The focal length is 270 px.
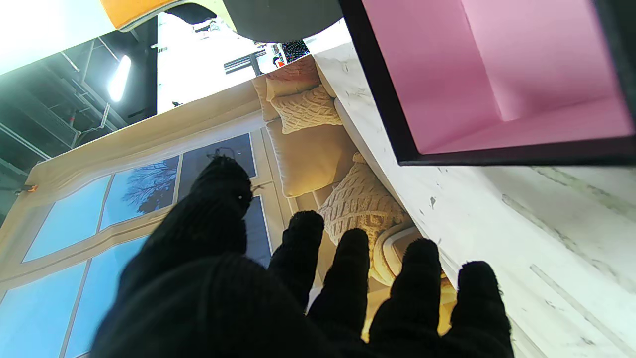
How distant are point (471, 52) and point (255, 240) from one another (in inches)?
20.45

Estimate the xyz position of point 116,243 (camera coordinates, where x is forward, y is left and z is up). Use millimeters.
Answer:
(648, 482, -149)

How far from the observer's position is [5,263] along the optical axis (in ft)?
2.288

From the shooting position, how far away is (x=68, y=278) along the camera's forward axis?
0.619 metres

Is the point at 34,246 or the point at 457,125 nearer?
the point at 457,125

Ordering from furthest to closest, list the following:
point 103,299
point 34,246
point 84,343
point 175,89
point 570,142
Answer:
1. point 175,89
2. point 34,246
3. point 103,299
4. point 84,343
5. point 570,142

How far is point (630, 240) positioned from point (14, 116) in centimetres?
404.9

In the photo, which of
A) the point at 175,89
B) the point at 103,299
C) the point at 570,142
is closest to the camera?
the point at 570,142

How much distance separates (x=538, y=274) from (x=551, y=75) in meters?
0.148

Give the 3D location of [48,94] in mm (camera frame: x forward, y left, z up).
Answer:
(3102, 3119, 1011)

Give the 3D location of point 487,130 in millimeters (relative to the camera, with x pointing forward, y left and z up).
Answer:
(156, -99, 30)

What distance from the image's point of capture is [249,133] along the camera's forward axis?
0.821m

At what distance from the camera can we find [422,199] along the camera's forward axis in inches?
14.61

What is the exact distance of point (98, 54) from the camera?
12.293 feet

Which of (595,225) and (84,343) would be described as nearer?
(595,225)

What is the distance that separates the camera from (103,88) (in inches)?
148.81

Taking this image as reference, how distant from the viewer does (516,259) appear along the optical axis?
0.724ft

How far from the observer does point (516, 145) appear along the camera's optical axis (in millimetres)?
89

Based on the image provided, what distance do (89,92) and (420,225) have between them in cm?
458.1

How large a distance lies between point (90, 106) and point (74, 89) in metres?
0.257

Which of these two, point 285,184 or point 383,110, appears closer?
point 383,110

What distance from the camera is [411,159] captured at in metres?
0.156

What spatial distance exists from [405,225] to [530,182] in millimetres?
372
